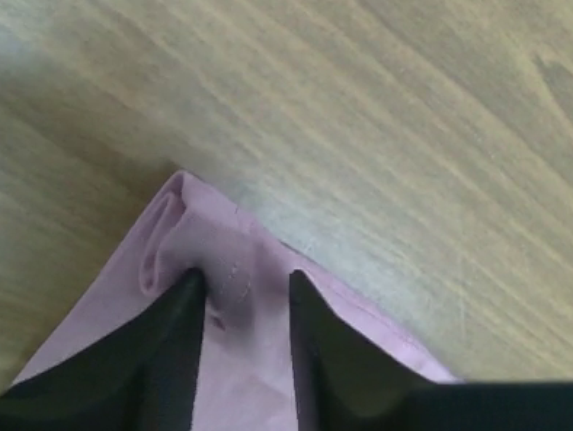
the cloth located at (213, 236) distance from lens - 147 mm
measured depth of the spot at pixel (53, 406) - 63 mm
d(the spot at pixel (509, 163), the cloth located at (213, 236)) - 104 mm
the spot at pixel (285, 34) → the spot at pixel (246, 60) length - 13 mm
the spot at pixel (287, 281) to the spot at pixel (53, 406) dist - 101 mm
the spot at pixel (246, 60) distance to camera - 151 mm
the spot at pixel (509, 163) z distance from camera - 189 mm
